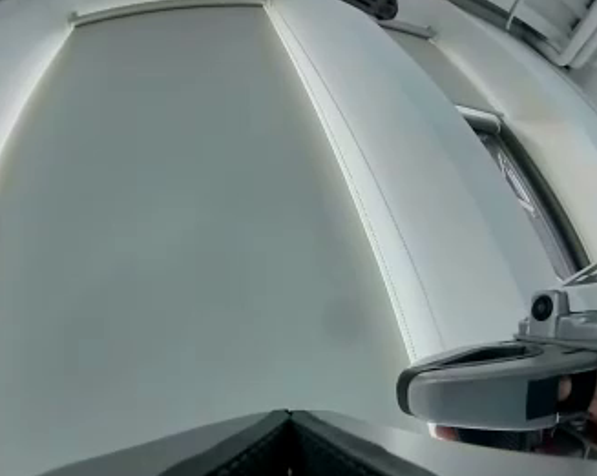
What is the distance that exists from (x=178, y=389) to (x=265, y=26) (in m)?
1.055

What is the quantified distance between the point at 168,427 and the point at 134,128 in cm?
56.1

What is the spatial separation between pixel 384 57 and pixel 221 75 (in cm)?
39.4

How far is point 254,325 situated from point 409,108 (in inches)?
16.06

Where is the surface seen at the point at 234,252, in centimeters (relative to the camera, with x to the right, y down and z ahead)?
(-9.9, 2.1, 41.9)

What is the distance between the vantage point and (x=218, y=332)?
0.354 meters

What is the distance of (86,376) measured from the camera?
28.7cm

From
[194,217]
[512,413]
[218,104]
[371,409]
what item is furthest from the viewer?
[218,104]

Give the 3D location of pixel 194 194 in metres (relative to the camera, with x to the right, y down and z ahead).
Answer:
(-0.178, -0.079, 0.461)

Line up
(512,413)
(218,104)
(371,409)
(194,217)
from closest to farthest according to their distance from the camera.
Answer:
(512,413), (371,409), (194,217), (218,104)

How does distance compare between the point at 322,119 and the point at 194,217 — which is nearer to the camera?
the point at 194,217

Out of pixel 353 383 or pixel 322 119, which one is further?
pixel 322 119

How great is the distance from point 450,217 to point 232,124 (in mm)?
449

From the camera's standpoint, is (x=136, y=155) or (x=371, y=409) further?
(x=136, y=155)

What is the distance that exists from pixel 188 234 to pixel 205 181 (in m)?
0.110

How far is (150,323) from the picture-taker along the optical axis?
342mm

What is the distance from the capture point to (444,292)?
363 mm

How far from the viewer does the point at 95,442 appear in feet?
0.809

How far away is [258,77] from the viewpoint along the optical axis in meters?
0.662

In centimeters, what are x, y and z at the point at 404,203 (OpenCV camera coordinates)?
(16.4, -5.7, 42.0)

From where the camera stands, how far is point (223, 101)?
1.953 feet

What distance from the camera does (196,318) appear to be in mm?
359

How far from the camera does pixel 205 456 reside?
0.060 meters
